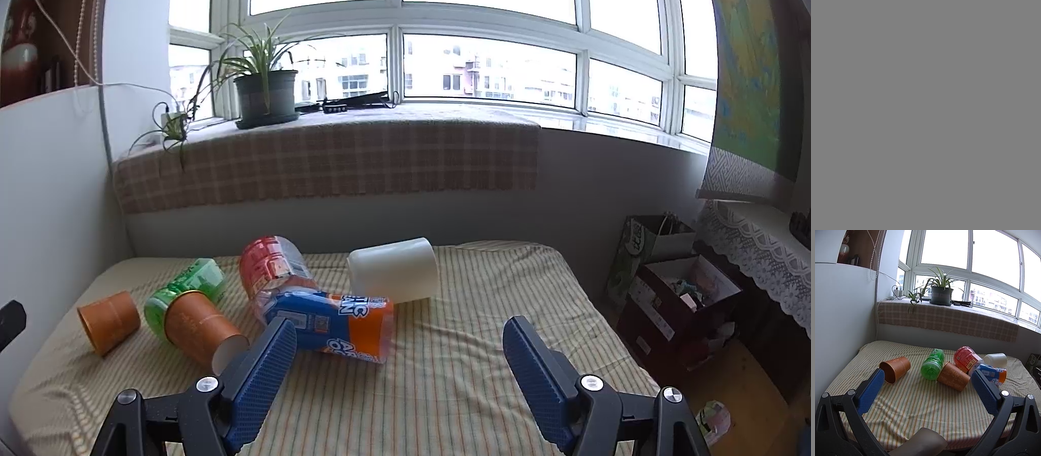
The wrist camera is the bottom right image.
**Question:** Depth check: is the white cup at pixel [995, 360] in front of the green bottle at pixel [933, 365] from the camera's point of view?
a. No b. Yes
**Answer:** a. No

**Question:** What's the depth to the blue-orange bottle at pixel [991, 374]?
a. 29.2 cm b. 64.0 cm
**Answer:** a. 29.2 cm

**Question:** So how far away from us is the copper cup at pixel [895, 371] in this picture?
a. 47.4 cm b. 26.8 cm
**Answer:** b. 26.8 cm

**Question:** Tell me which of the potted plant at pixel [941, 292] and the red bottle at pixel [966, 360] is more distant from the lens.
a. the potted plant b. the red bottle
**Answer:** a. the potted plant

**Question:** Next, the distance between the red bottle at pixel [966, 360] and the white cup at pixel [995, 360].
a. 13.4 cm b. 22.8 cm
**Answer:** a. 13.4 cm

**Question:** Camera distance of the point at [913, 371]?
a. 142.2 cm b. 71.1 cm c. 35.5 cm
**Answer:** c. 35.5 cm

